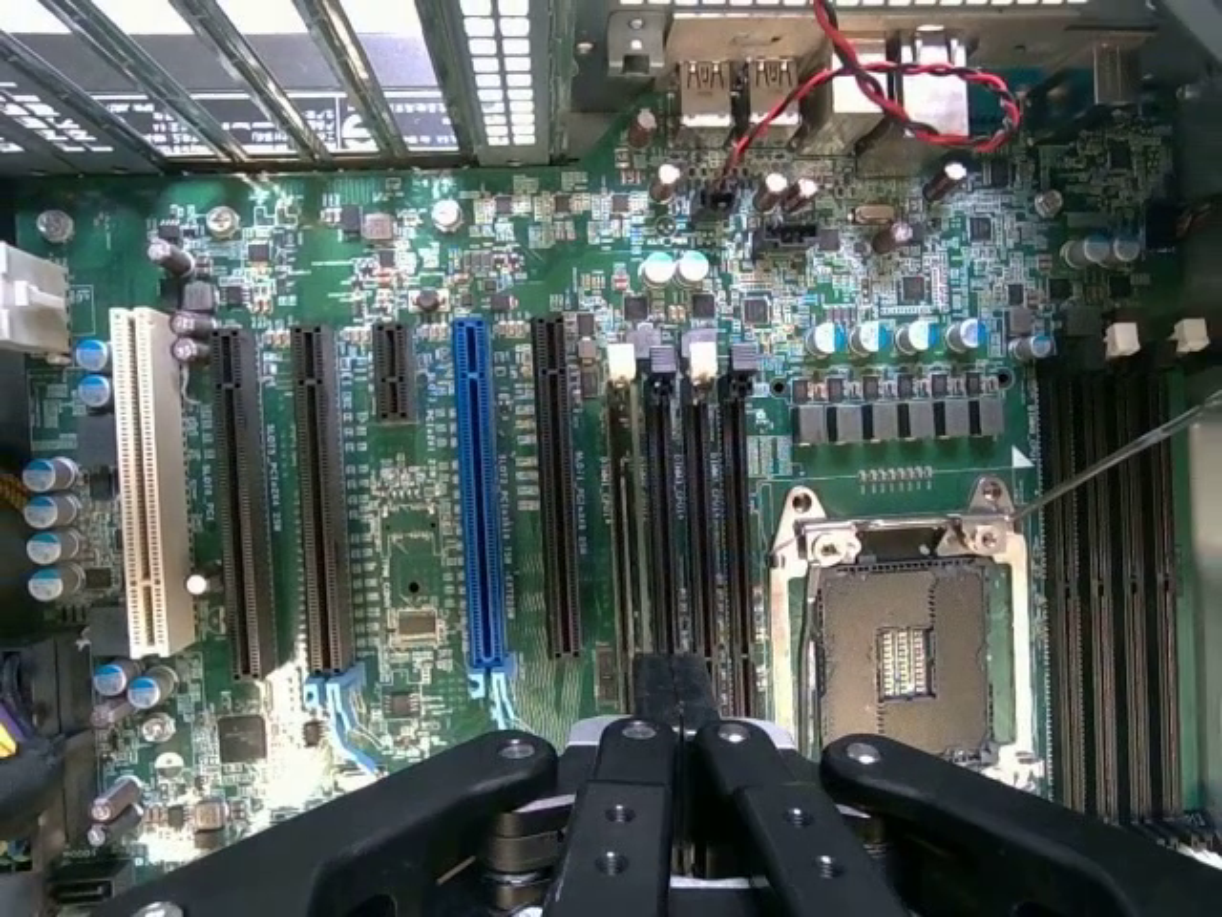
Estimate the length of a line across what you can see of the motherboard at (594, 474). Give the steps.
Physical span ≈ 27.2 cm
Edge pixels: (37, 526), (1039, 434)
Apparent span = √((1039 - 37)² + (526 - 434)²) = 1006 px
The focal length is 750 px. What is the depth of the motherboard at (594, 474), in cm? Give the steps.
Distance = focal length × physical span / apparent span = 750 × 27.2 / 1006 = 20.3 cm
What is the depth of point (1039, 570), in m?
0.219
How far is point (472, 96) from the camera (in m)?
0.165
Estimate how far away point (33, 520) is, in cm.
18.7
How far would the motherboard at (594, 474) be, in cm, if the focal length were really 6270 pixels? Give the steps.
Distance = focal length × physical span / apparent span = 6270 × 27.2 / 1006 = 169.5 cm
